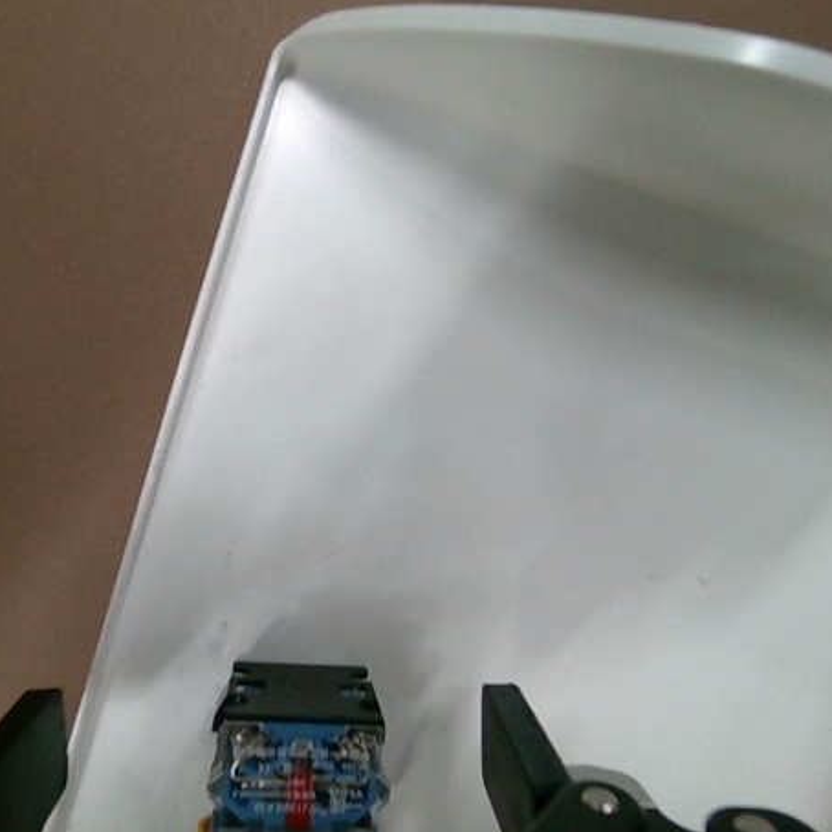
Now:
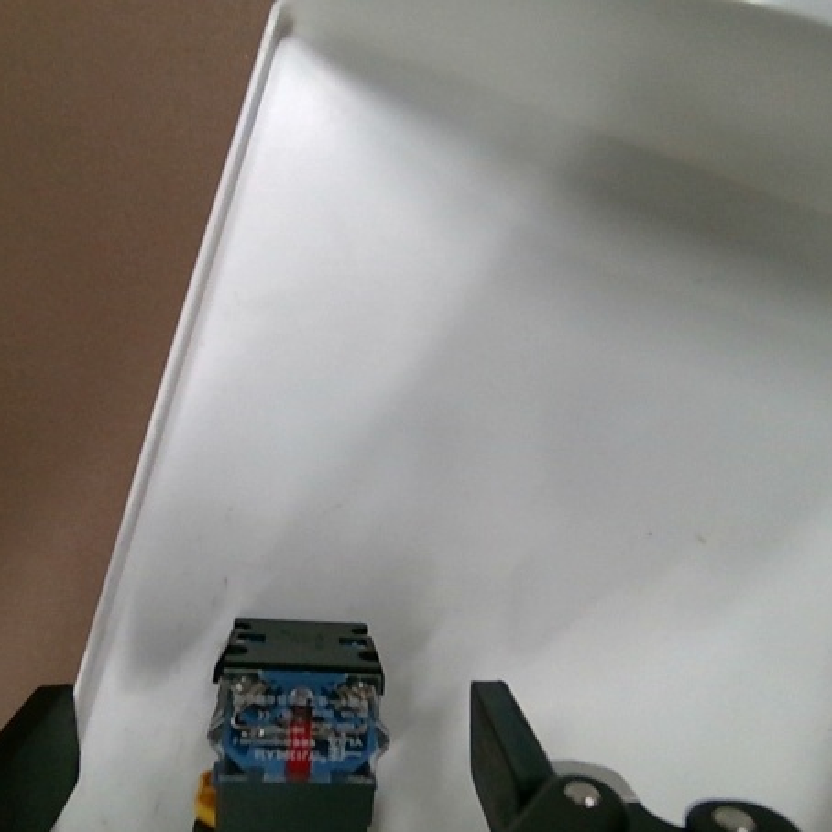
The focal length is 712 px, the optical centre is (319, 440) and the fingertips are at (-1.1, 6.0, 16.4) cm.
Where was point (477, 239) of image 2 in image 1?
[465, 271]
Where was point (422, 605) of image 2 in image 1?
[423, 642]
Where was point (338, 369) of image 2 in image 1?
[335, 409]
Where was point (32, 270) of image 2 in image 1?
[27, 298]
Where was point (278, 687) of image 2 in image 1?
[279, 739]
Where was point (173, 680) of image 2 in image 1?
[171, 724]
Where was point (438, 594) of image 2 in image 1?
[441, 626]
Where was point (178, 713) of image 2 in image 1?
[177, 756]
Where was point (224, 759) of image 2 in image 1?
[223, 811]
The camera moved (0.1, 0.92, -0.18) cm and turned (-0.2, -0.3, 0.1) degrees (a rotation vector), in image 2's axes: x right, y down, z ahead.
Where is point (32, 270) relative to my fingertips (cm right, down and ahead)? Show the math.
Match in image 1: (27, 298)
Lens distortion: small
Without the rotation = (27, 298) rotated by (0.2, 0.3, -0.1) degrees = (31, 296)
Parallax in y = 296 - 270 = 26 px
Pixels from centre = 296 - 440 = -144 px
Depth = (focal length × move down - pixels from centre × move ahead) / parallax = (712 × 0.92 - (-144) × (-0.18)) / 26 = (655.04 - 25.92) / 26 = 629.12 / 26 = 24.2 cm
Right of the camera = (x - centre x) × depth / focal length = (32 - 319) × 24.2 / 712 = -9.8 cm
Down from the camera = (y - centre y) × depth / focal length = (270 - 440) × 24.2 / 712 = -5.8 cm
Offset = (right, down, depth) - fingertips = (-9.8, -5.8, 24.2) - (-1.1, 6.0, 16.4) = (-8.7, -11.8, 7.8) cm
Is that point where the fingertips would close? no
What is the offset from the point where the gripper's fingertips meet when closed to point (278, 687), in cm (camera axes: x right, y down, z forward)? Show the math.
Match in image 1: (279, 739)
Lens distortion: small
Without the rotation = (279, 739) rotated by (0.2, 0.3, -0.1) degrees = (283, 736)
Parallax in y = 736 - 687 = 49 px
Pixels from centre = 736 - 440 = 296 px
Depth = (focal length × move down - pixels from centre × move ahead) / parallax = (712 × 0.92 - 296 × (-0.18)) / 49 = (655.04 - (-53.28)) / 49 = 708.32 / 49 = 14.5 cm
Right of the camera = (x - centre x) × depth / focal length = (278 - 319) × 14.5 / 712 = -0.8 cm
Down from the camera = (y - centre y) × depth / focal length = (687 - 440) × 14.5 / 712 = 5.0 cm
Offset = (right, down, depth) - fingertips = (-0.8, 5.0, 14.5) - (-1.1, 6.0, 16.4) = (0.3, -1.0, -1.9) cm
Is that point where the fingertips would close? maybe
